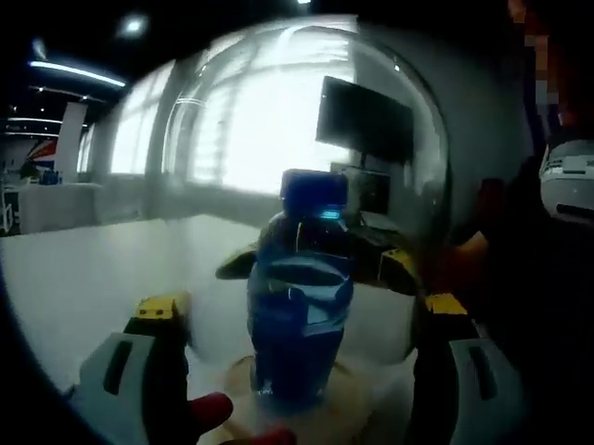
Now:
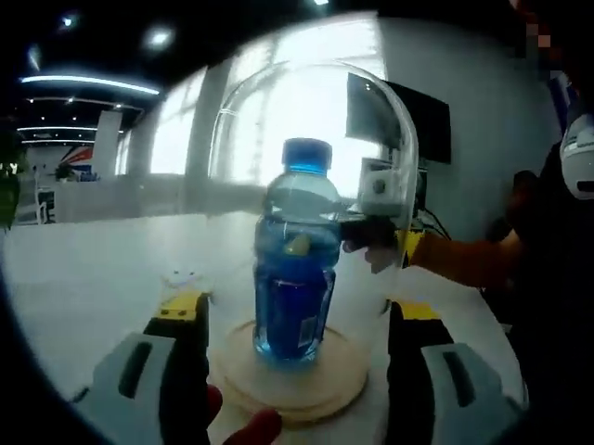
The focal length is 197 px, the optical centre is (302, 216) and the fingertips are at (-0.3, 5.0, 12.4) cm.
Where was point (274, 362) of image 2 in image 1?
[277, 406]
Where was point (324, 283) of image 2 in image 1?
[339, 333]
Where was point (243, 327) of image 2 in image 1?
[241, 362]
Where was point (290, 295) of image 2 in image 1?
[300, 347]
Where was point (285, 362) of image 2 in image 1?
[289, 404]
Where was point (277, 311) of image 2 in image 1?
[284, 363]
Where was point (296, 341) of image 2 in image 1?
[305, 391]
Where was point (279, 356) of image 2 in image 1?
[283, 400]
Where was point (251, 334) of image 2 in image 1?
[249, 371]
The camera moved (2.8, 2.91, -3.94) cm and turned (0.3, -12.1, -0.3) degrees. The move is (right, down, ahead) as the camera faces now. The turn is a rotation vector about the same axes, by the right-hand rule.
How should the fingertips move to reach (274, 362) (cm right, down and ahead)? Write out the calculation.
Match in image 1: (277, 406)
Lens distortion: too large to triangulate
Depth ≈ 16.0 cm
Right of the camera ≈ -2.9 cm
Down from the camera ≈ 15.1 cm
From the fingertips = (right, down, depth) − fingertips = (-2.9, 15.1, 16.0) − (-0.3, 5.0, 12.4) = (-2.6, 10.1, 3.6) cm
Between the fingers? no
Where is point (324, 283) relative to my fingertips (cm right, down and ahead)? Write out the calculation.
Match in image 1: (339, 333)
Lens distortion: too large to triangulate
Depth ≈ 14.0 cm
Right of the camera ≈ 1.6 cm
Down from the camera ≈ 5.0 cm
From the fingertips = (right, down, depth) − fingertips = (1.6, 5.0, 14.0) − (-0.3, 5.0, 12.4) = (1.9, 0.0, 1.6) cm
Between the fingers? no
